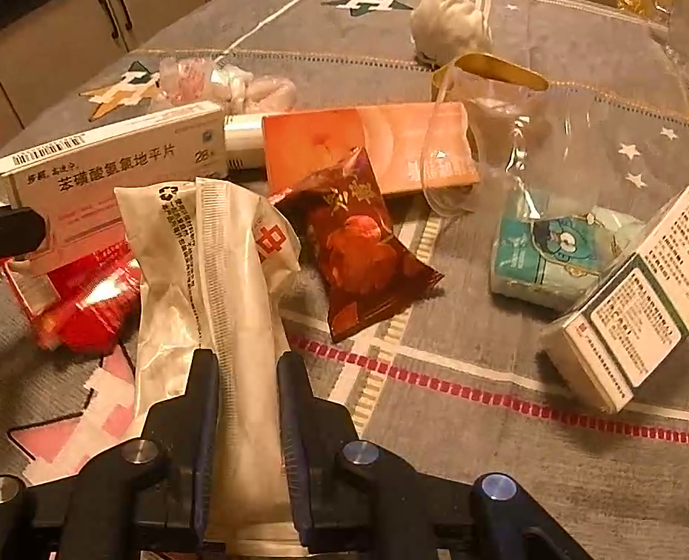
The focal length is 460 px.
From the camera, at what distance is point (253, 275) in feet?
0.40

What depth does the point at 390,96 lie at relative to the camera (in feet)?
0.95

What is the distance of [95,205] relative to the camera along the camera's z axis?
16.9 centimetres

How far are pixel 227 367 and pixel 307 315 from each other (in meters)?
0.07

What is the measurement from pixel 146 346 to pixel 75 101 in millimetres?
322

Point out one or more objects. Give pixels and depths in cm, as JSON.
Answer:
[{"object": "crumpled white paper bag", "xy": [204, 267], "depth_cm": 12.5}, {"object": "dark red snack pouch", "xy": [353, 252], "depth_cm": 16.5}]

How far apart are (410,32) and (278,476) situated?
0.38 m

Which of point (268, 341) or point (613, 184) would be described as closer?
point (268, 341)

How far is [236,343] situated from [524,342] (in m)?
0.11

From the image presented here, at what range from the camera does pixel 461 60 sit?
25.9 cm

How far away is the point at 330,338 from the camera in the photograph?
0.577 feet

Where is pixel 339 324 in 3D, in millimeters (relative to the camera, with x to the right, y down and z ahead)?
(-2, 17, 172)

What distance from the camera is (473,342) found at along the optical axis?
0.561 feet

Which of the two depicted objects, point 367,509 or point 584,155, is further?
point 584,155

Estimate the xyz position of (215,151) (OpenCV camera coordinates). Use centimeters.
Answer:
(-5.9, -6.1, 20.1)

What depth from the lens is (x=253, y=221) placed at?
0.13m

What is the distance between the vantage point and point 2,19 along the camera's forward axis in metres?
0.64

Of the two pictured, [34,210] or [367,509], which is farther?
[34,210]
